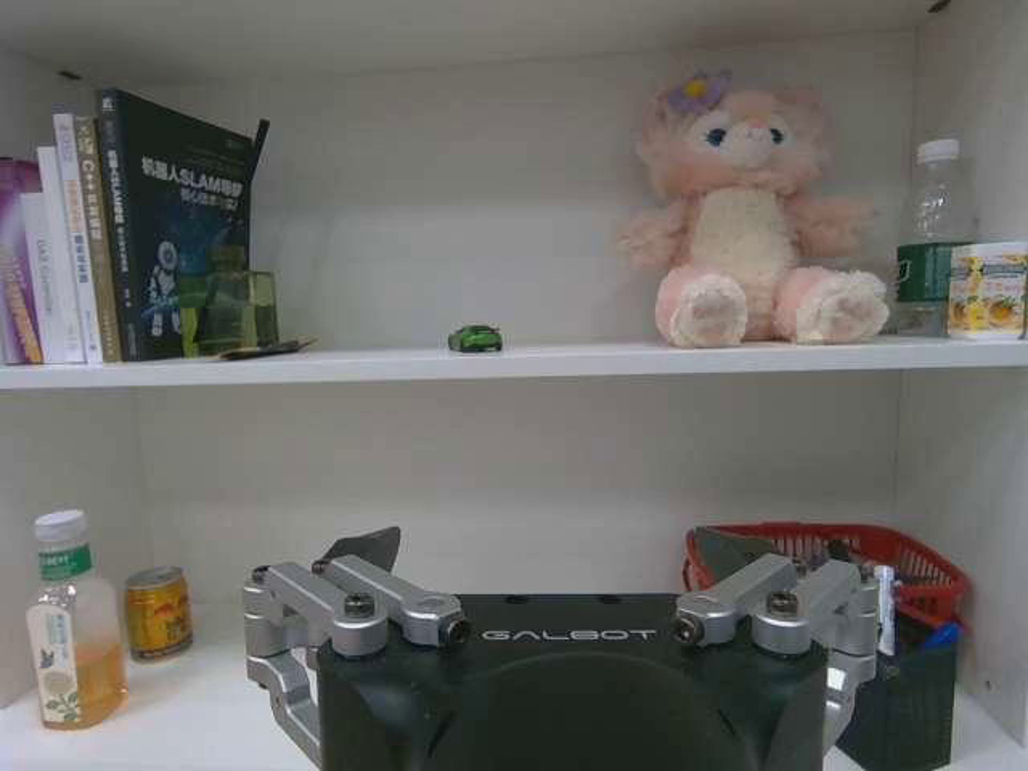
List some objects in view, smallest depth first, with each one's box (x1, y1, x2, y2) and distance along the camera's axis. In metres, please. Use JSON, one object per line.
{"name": "black box", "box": [838, 618, 957, 771], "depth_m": 0.498}
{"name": "clear water bottle", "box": [895, 138, 977, 336], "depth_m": 0.569}
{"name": "red plastic basket", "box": [683, 522, 970, 628], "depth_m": 0.575}
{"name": "green toy car", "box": [448, 324, 503, 353], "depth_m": 0.580}
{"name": "plastic juice bottle", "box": [26, 511, 125, 729], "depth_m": 0.582}
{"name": "book", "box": [74, 117, 122, 361], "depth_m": 0.591}
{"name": "book", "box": [53, 114, 103, 363], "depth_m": 0.592}
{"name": "pink plush toy", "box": [618, 74, 888, 347], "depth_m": 0.593}
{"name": "book", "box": [37, 146, 85, 363], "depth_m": 0.597}
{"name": "book", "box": [21, 193, 67, 363], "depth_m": 0.624}
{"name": "book", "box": [0, 159, 43, 365], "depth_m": 0.632}
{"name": "book", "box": [98, 90, 252, 360], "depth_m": 0.654}
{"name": "green transparent box", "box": [180, 247, 279, 357], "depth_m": 0.664}
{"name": "yellow drink can", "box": [125, 567, 193, 662], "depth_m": 0.698}

